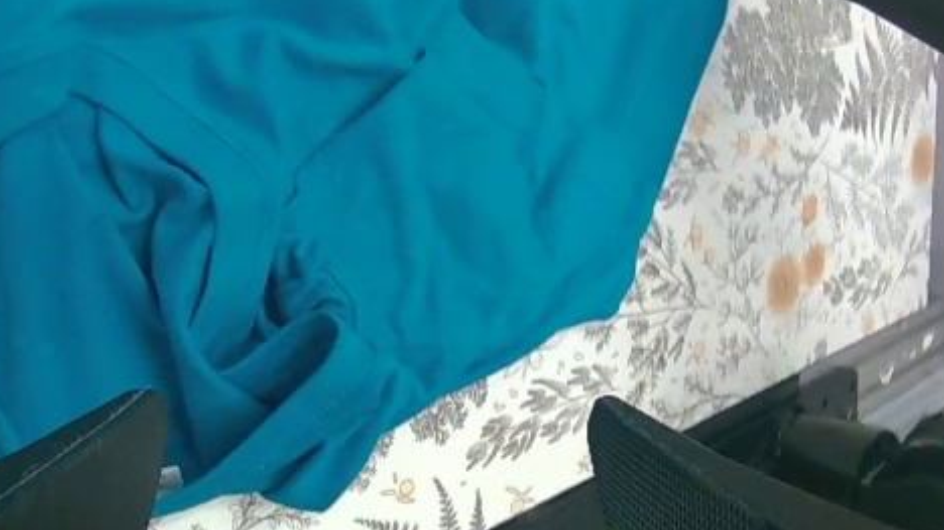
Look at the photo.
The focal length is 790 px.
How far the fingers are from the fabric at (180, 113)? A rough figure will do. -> The Euclidean distance from the gripper fingertips to the fabric at (180, 113) is 154 millimeters.
